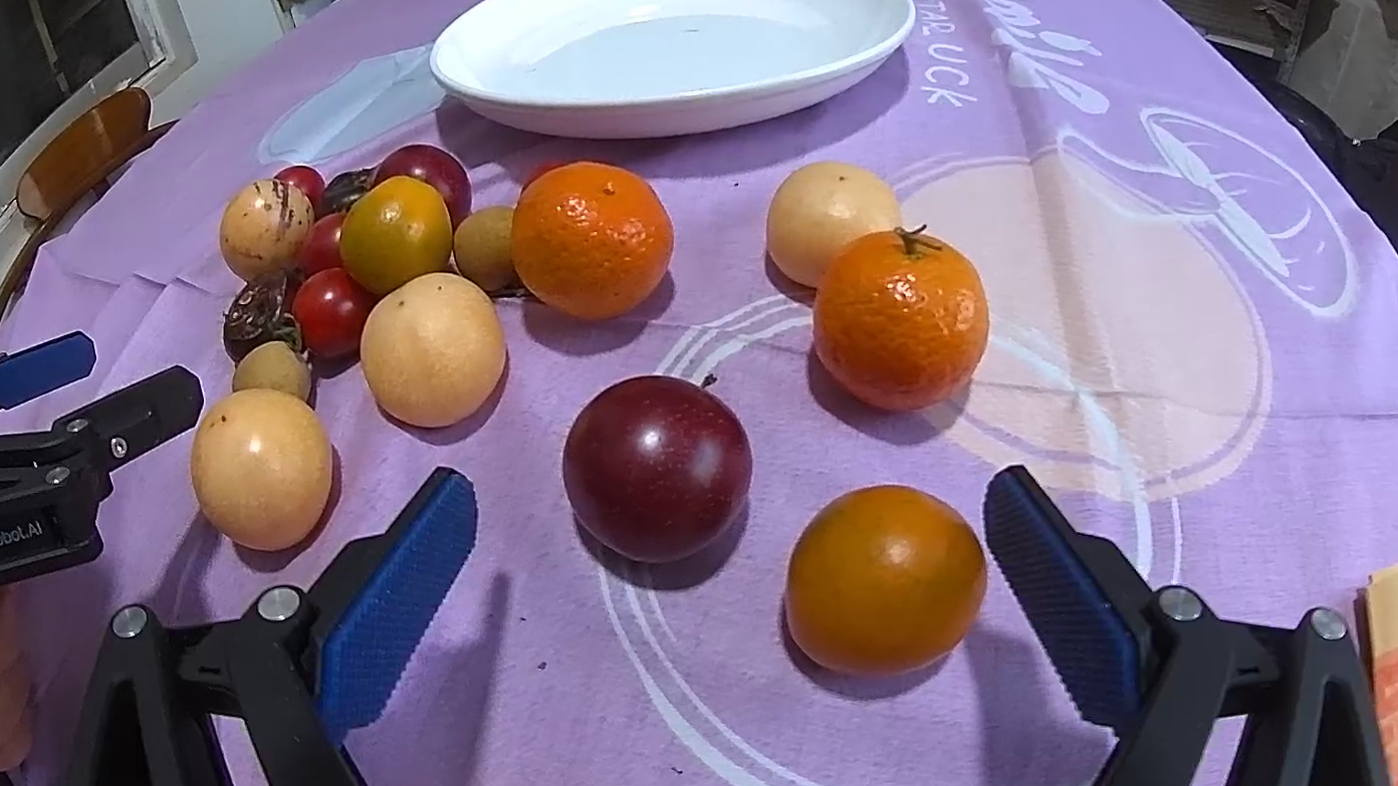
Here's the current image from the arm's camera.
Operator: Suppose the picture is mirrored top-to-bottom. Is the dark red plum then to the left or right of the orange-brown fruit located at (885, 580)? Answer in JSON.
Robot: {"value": "left"}
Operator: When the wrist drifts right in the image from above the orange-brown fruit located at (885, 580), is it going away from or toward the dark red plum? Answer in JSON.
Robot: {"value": "away from"}
